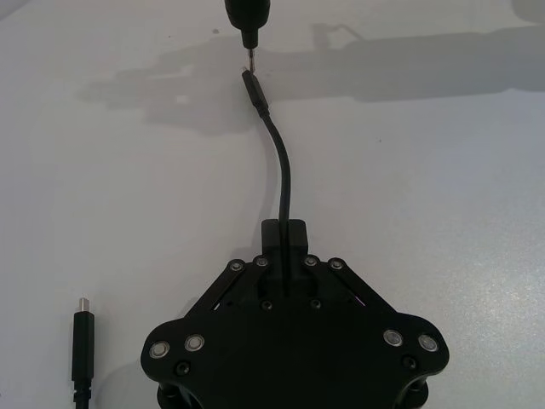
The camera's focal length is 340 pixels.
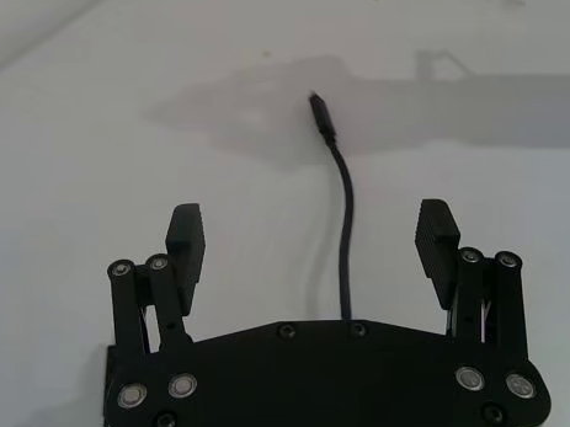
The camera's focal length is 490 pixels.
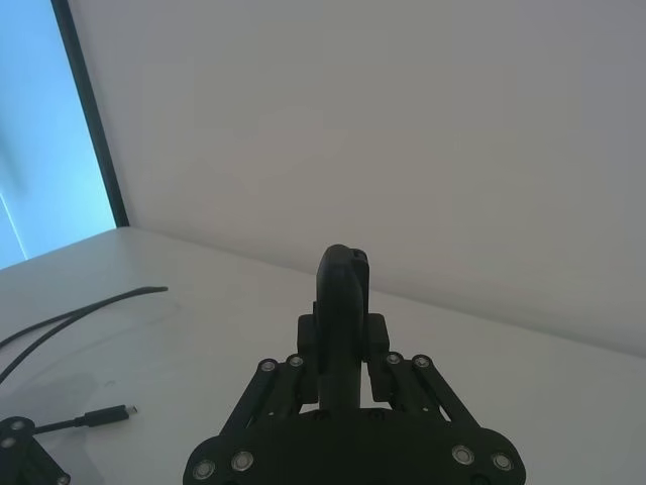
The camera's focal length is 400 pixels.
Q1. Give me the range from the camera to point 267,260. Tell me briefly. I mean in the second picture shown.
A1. Depth: 267 millimeters.

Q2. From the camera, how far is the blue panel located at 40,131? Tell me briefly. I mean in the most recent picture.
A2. About 876 millimeters.

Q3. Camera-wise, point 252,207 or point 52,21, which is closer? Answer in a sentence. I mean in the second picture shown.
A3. It's point 252,207.

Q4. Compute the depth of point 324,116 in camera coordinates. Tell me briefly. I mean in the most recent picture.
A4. About 428 millimeters.

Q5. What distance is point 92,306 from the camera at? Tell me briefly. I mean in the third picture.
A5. Close to 446 millimeters.

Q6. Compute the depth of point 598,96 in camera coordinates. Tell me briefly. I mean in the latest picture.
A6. Around 295 millimeters.

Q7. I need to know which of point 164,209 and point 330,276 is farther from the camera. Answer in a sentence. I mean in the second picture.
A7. Point 164,209 is further.

